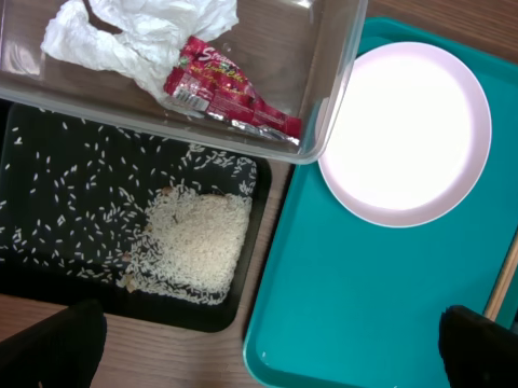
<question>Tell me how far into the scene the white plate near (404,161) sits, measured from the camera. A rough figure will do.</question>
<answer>Around 376 mm</answer>
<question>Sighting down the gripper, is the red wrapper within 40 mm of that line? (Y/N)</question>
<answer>N</answer>
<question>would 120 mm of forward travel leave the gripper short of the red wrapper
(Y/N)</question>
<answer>Y</answer>
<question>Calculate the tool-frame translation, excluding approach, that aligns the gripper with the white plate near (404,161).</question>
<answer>140 mm to the right, 60 mm down</answer>
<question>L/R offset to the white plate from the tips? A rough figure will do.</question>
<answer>140 mm to the right</answer>
